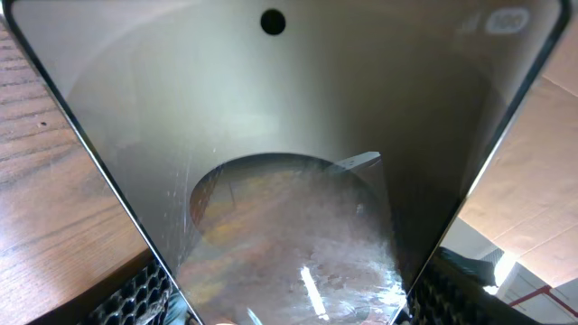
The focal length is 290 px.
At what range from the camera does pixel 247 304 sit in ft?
0.287

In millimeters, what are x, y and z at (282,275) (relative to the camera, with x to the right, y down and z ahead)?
(-3, 32, 83)

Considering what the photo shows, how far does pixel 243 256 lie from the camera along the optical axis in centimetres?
8.0

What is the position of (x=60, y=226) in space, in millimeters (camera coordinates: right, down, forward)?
(-145, 40, 182)

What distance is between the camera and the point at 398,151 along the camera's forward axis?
62 mm

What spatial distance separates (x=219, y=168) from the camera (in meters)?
0.069

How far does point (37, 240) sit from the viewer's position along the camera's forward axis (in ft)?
0.570

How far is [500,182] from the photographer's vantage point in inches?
31.70

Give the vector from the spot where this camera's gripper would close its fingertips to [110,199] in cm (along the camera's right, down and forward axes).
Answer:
(-12.7, -0.8, 11.1)

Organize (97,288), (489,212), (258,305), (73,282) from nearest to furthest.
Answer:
(97,288) → (258,305) → (73,282) → (489,212)

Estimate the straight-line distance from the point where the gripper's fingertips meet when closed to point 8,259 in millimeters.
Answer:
176

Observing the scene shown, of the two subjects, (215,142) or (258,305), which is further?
(258,305)

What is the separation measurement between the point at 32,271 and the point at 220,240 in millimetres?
193

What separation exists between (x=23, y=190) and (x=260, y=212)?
0.466 feet

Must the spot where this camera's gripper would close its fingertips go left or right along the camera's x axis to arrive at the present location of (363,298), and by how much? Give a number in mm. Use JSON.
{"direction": "right", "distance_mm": 22}

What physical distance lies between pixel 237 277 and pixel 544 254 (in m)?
1.058

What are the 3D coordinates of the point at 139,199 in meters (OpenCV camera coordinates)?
(-0.037, 0.009, 0.071)

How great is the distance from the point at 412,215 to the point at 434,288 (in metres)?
0.023

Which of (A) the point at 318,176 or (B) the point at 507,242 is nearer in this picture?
(A) the point at 318,176

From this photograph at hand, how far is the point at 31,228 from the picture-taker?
0.164 m

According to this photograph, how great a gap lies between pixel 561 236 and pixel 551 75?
1.414 feet

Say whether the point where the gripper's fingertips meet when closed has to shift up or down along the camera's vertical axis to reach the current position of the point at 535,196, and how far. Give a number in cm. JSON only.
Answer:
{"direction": "down", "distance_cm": 5.5}

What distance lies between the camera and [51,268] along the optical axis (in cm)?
20.4

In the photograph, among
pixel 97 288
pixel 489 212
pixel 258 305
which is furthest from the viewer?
pixel 489 212

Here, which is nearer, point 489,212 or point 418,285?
point 418,285

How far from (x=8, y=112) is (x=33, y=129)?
14 mm

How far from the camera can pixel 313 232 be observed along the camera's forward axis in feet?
0.247
